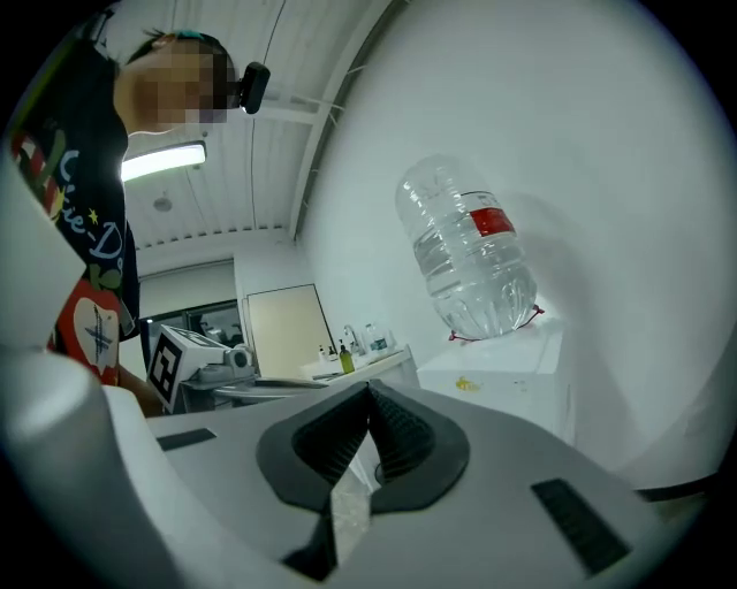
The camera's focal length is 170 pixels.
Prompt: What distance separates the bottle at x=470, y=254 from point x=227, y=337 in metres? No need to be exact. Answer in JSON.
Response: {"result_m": 3.0}

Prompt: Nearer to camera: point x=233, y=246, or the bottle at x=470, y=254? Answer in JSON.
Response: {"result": "bottle at x=470, y=254"}

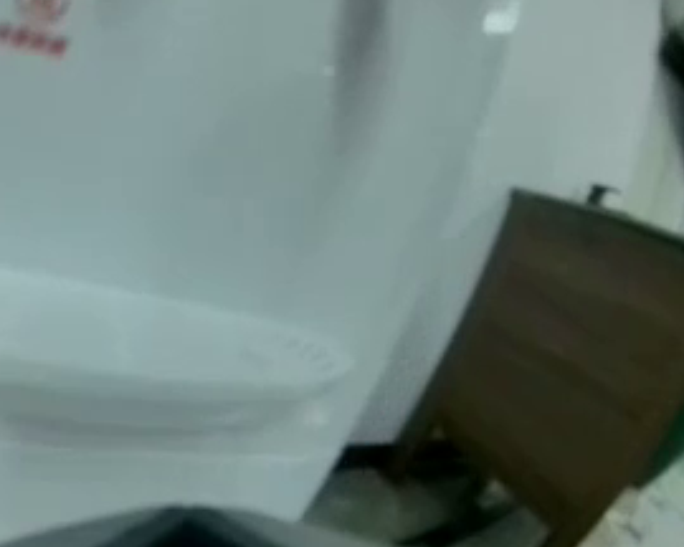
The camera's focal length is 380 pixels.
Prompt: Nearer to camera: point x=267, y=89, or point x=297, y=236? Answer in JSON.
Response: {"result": "point x=267, y=89"}

